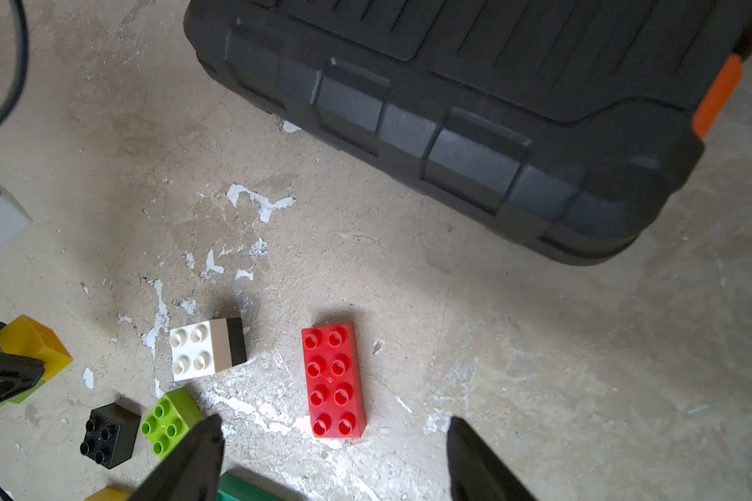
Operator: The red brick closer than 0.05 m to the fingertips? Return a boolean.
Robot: false
